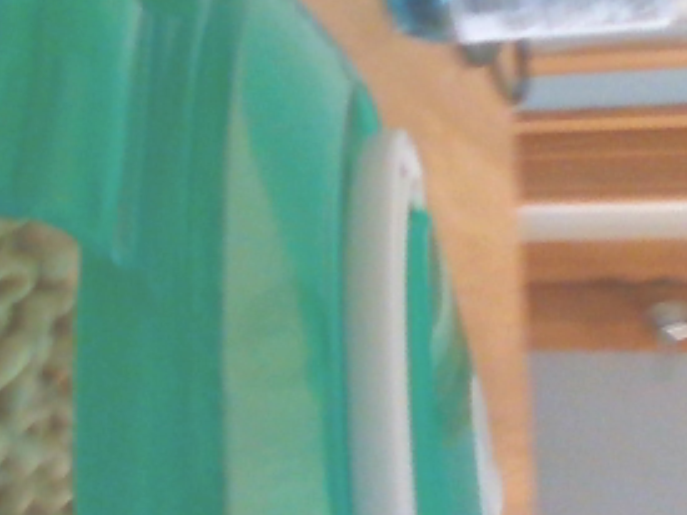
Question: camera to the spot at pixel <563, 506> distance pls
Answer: ~1153mm

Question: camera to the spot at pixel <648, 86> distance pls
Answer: ~1073mm

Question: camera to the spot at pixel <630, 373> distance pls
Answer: ~1128mm

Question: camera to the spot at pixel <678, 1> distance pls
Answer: ~624mm

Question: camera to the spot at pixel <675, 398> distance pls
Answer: ~1118mm

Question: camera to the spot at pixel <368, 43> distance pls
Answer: ~645mm

